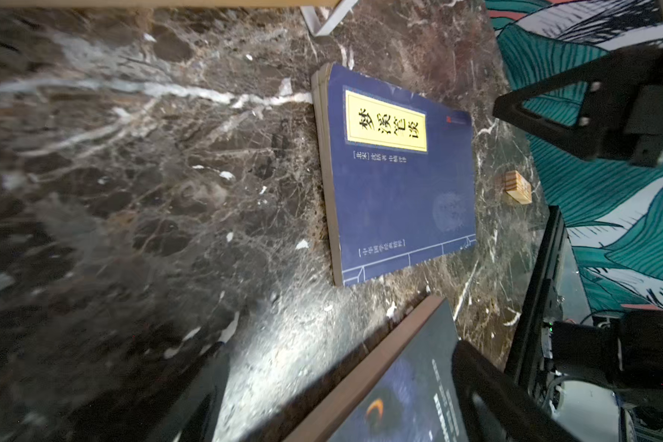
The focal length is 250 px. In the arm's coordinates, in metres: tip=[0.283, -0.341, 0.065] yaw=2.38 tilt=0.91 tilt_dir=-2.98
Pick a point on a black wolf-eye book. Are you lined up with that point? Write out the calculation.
Black wolf-eye book: pixel (410, 394)
Going straight down, the gripper lands at: (277, 331)
Offset right in the picture ≈ 0.091 m
Offset up in the picture ≈ -0.046 m
Picture right, in the arm's axes = (cos(yaw), sin(yaw)) = (cos(2.38), sin(2.38)) = (-0.724, 0.690)
Picture up, in the arm's axes = (-sin(yaw), cos(yaw)) = (-0.690, -0.724)
Move = offset right · picture right + offset up · picture up = 0.091 · (-0.724, 0.690) + (-0.046) · (-0.690, -0.724) = (-0.034, 0.096) m
Goal = tip + move = (0.283, -0.341) + (-0.034, 0.096) = (0.249, -0.245) m
Length of the move = √((-0.034)² + 0.096²) = 0.102 m
Lined up (within 0.02 m)? 0.102 ≥ 0.02, so no
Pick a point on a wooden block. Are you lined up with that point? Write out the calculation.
Wooden block: pixel (516, 186)
Going straight down, the gripper lands at: (277, 331)
Offset right in the picture ≈ 0.345 m
Offset up in the picture ≈ 0.134 m
Picture right, in the arm's axes = (cos(yaw), sin(yaw)) = (cos(2.38), sin(2.38)) = (-0.724, 0.690)
Picture up, in the arm's axes = (-sin(yaw), cos(yaw)) = (-0.690, -0.724)
Move = offset right · picture right + offset up · picture up = 0.345 · (-0.724, 0.690) + 0.134 · (-0.690, -0.724) = (-0.342, 0.141) m
Goal = tip + move = (0.283, -0.341) + (-0.342, 0.141) = (-0.059, -0.200) m
Length of the move = √((-0.342)² + 0.141²) = 0.370 m
Lined up (within 0.02 m)? 0.370 ≥ 0.02, so no
